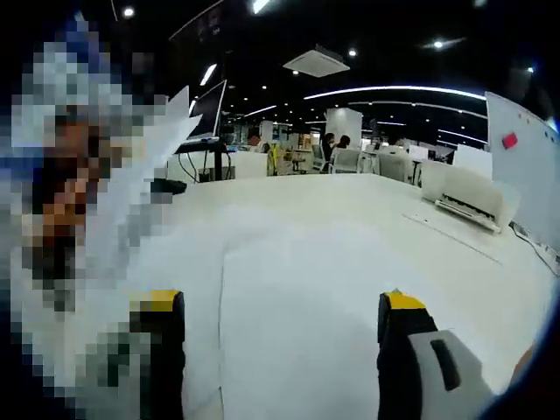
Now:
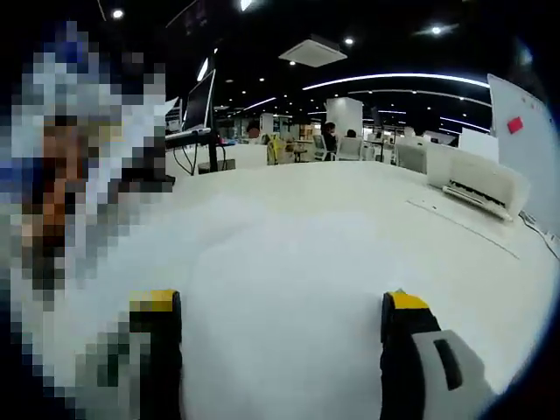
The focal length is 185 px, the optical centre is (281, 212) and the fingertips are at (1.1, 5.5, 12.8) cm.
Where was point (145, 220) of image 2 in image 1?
[156, 227]
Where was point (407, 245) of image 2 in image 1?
[400, 252]
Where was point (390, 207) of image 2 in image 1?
[386, 219]
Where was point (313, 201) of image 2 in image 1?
[318, 212]
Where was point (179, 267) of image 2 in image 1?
[191, 273]
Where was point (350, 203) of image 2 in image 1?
[351, 214]
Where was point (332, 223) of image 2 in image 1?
[335, 232]
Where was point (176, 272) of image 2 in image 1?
[187, 278]
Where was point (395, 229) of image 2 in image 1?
[390, 239]
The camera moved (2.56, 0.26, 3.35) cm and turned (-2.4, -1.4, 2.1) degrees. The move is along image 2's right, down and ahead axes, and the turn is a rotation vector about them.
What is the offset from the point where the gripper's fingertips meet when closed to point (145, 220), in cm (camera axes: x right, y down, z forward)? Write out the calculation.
Same point in image 1: (156, 227)
Lens distortion: too large to triangulate
Depth ≈ 23.1 cm
Right of the camera ≈ -21.1 cm
Down from the camera ≈ 1.3 cm
From the fingertips = (right, down, depth) − fingertips = (-21.1, 1.3, 23.1) − (1.1, 5.5, 12.8) = (-22.2, -4.2, 10.3) cm
Between the fingers? no
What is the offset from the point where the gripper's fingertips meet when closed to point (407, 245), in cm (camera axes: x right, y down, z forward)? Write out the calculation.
Same point in image 1: (400, 252)
Lens distortion: too large to triangulate
Depth ≈ 17.5 cm
Right of the camera ≈ 14.6 cm
Down from the camera ≈ 3.8 cm
From the fingertips = (right, down, depth) − fingertips = (14.6, 3.8, 17.5) − (1.1, 5.5, 12.8) = (13.5, -1.7, 4.7) cm
Between the fingers? no
